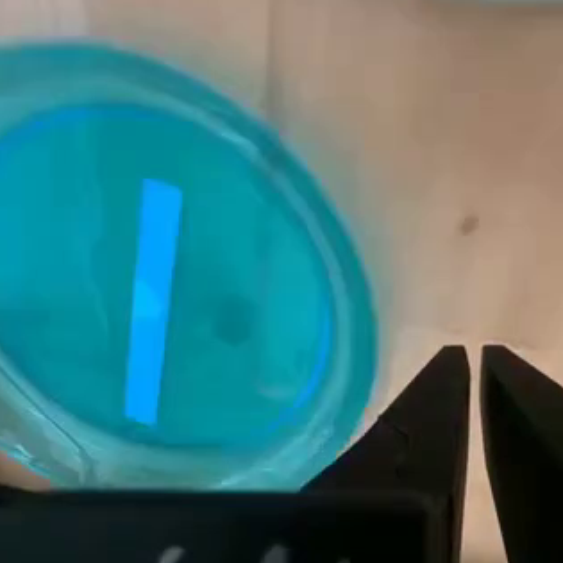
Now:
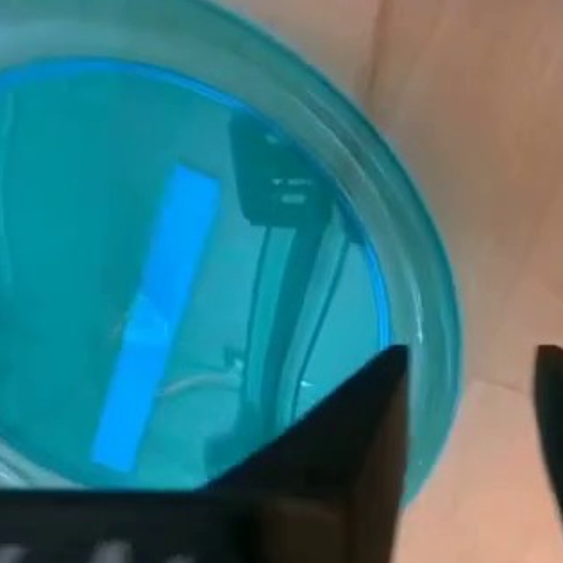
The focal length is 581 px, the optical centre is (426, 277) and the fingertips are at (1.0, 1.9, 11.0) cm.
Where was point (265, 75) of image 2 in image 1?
[195, 104]
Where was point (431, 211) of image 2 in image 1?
[333, 198]
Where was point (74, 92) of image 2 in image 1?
[63, 134]
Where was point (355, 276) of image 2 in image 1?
[286, 249]
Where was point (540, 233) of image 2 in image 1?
[425, 198]
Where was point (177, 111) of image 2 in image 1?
[137, 137]
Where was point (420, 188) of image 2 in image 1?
[323, 183]
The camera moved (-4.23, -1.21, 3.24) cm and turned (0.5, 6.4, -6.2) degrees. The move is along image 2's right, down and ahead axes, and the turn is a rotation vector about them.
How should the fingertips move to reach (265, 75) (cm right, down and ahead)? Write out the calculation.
In image 1: (195, 104)
Lens distortion: small
Corrected for the turn = (195, 104) rotated by (-0.5, -6.4, 6.2) degrees = (138, 72)
Shift in x = 138 - 265 = -127 px
Pixels from centre = 138 - 426 = -288 px
Depth = (focal length × move right - pixels from centre × move ahead) / shift = (581 × (-4.23) - (-288) × 3.24) / (-127) = (-2457.63 - (-933.12)) / (-127) = -1524.51 / (-127) = 12.0 cm
Right of the camera = (x - centre x) × depth / focal length = (265 - 426) × 12.0 / 581 = -3.3 cm
Down from the camera = (y - centre y) × depth / focal length = (75 - 277) × 12.0 / 581 = -4.2 cm
Offset = (right, down, depth) - fingertips = (-3.3, -4.2, 12.0) - (1.0, 1.9, 11.0) = (-4.3, -6.1, 1.0) cm
Is that point where the fingertips would close? no
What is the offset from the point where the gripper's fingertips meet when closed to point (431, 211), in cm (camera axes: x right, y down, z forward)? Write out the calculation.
In image 1: (333, 198)
Lens distortion: small
Corrected for the turn = (333, 198) rotated by (-0.5, -6.4, 6.2) degrees = (274, 188)
Shift in x = 274 - 431 = -157 px
Pixels from centre = 274 - 426 = -152 px
Depth = (focal length × move right - pixels from centre × move ahead) / shift = (581 × (-4.23) - (-152) × 3.24) / (-157) = (-2457.63 - (-492.48)) / (-157) = -1965.15 / (-157) = 12.5 cm
Right of the camera = (x - centre x) × depth / focal length = (431 - 426) × 12.5 / 581 = 0.1 cm
Down from the camera = (y - centre y) × depth / focal length = (211 - 277) × 12.5 / 581 = -1.4 cm
Offset = (right, down, depth) - fingertips = (0.1, -1.4, 12.5) - (1.0, 1.9, 11.0) = (-0.9, -3.3, 1.5) cm
Is that point where the fingertips would close? no
